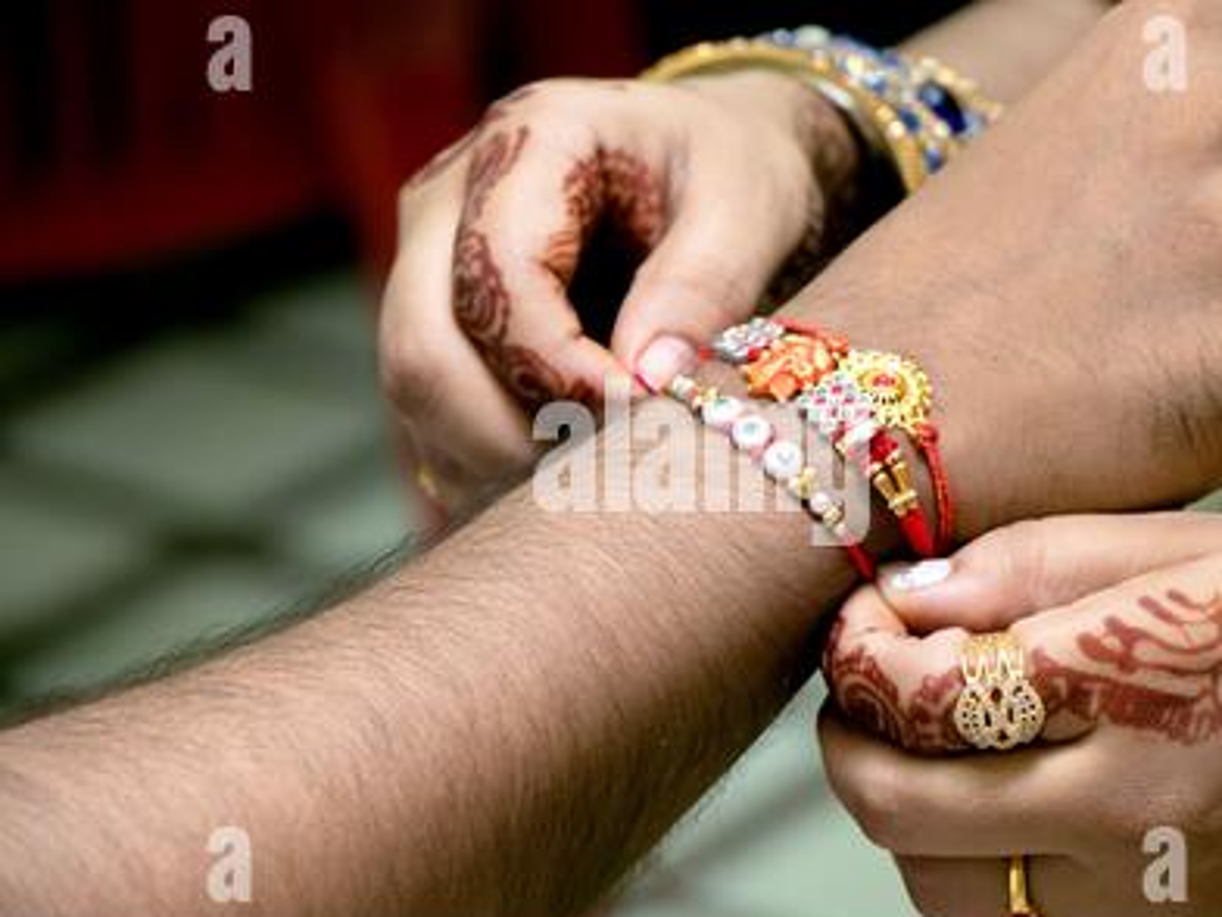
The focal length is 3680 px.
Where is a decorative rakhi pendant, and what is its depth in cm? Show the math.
Location: (793, 366)
Edge pixels: (746, 385), (846, 341)
Apparent span = √((846 − 746)² + (385 − 341)²) = 109 px
Physical span ≈ 2.2 cm
Distance from the camera = focal length × physical span ÷ apparent span = 3680 × 2.2 ÷ 109 = 74.3 cm
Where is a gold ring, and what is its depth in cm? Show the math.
Location: (995, 693)
Edge pixels: (986, 634), (1005, 750)
Apparent span = √((1005 − 986)² + (750 − 634)²) = 118 px
Physical span ≈ 2.2 cm
Distance from the camera = focal length × physical span ÷ apparent span = 3680 × 2.2 ÷ 118 = 68.6 cm
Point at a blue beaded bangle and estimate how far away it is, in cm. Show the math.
Location: (902, 88)
Edge pixels: (771, 32), (983, 129)
Apparent span = √((983 − 771)² + (129 − 32)²) = 233 px
Physical span ≈ 5.5 cm
Distance from the camera = focal length × physical span ÷ apparent span = 3680 × 5.5 ÷ 233 = 86.9 cm
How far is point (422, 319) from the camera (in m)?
0.800
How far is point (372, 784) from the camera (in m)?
0.680
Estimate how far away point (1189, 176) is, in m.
0.761
